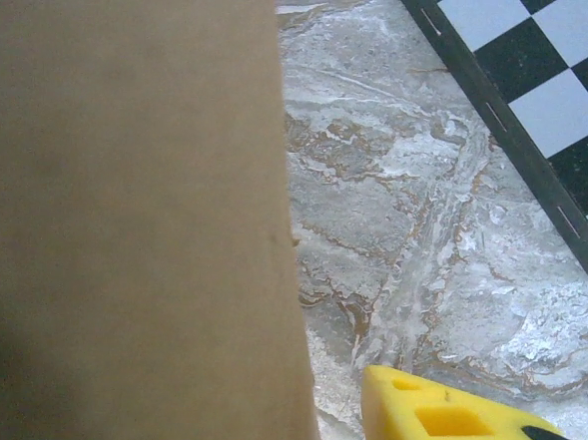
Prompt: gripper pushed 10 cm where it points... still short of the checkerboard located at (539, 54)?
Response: yep

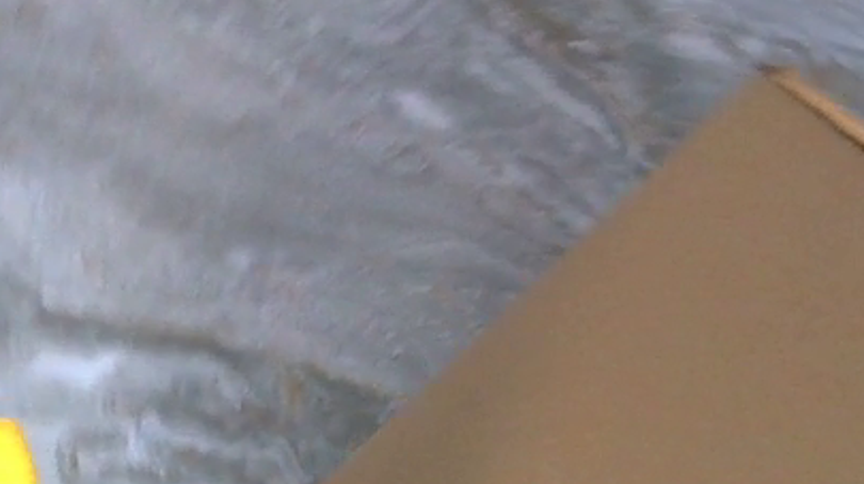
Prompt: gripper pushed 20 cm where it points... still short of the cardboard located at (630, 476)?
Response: nope

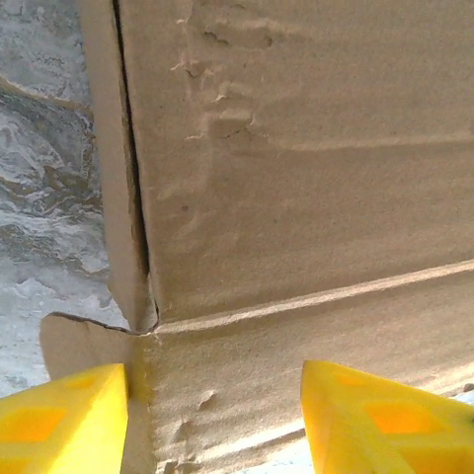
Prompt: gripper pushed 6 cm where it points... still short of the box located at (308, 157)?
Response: nope

